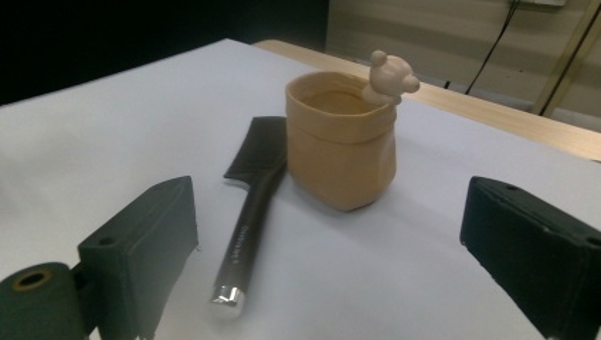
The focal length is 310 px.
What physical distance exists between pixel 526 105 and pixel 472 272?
4.537 ft

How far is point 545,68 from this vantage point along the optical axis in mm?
1149

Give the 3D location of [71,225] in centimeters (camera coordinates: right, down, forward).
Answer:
(-16.7, 4.1, 22.3)

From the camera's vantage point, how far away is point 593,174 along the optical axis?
24.8 centimetres

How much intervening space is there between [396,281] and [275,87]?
11.12 inches

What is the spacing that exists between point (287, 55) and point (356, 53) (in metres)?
1.22

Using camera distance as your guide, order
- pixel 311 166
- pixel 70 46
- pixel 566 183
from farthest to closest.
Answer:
pixel 70 46
pixel 566 183
pixel 311 166

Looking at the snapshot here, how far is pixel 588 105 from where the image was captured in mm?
1126

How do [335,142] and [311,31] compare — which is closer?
[335,142]

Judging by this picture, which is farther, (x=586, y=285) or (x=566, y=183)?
(x=566, y=183)

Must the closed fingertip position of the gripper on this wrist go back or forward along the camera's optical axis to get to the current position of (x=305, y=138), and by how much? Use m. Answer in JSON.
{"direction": "forward", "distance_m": 0.095}

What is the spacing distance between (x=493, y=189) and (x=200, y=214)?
0.643ft

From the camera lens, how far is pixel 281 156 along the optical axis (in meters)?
0.27

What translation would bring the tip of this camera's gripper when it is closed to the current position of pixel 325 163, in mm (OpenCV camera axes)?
(8, -11, 95)

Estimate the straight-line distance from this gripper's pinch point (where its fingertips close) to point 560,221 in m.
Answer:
0.07

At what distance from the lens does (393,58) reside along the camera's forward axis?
0.19m

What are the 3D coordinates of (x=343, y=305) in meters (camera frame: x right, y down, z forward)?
(0.025, 0.076, 0.173)

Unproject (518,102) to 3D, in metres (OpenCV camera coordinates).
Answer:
(0.901, -0.277, 1.263)

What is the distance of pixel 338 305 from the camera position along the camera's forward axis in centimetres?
17.3

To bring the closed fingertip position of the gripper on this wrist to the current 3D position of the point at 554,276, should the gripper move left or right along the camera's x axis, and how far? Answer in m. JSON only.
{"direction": "right", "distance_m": 0.044}

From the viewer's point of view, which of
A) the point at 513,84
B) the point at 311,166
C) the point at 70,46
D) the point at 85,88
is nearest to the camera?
the point at 311,166

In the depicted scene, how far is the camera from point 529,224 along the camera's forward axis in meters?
0.07

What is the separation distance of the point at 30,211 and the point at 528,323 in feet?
1.11

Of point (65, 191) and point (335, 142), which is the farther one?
point (65, 191)

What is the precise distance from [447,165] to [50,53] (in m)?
0.71

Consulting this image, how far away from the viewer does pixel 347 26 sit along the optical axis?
1565mm

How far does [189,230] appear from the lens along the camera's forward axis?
3.47 inches
